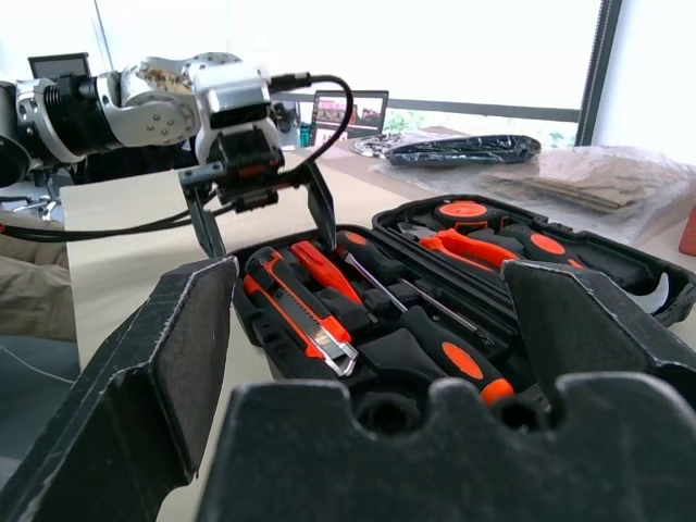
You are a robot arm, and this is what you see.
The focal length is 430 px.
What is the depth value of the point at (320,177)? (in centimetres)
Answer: about 33.8cm
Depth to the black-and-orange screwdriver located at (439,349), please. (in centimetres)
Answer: about 25.1cm
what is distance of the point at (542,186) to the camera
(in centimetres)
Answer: about 53.5cm
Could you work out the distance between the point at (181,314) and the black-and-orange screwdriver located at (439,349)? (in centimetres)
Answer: about 20.6cm
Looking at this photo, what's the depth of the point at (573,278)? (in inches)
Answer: about 3.0in
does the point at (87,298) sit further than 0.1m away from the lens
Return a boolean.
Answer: true
